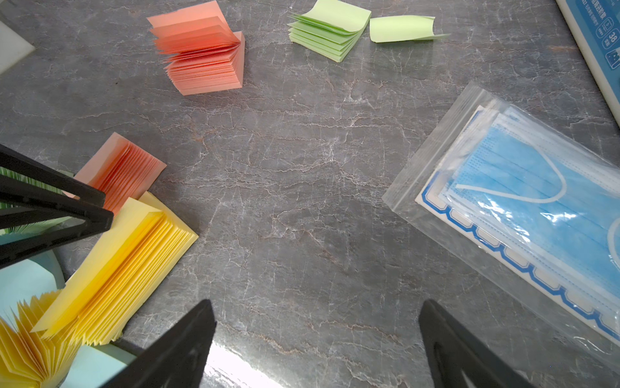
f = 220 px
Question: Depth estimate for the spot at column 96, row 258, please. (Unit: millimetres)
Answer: 177

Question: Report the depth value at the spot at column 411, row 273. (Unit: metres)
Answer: 0.189

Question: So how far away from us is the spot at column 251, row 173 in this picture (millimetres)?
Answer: 237

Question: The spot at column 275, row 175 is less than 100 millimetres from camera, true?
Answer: No.

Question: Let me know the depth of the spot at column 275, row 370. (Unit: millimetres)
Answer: 176

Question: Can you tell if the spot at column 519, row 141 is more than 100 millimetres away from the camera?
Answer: Yes.

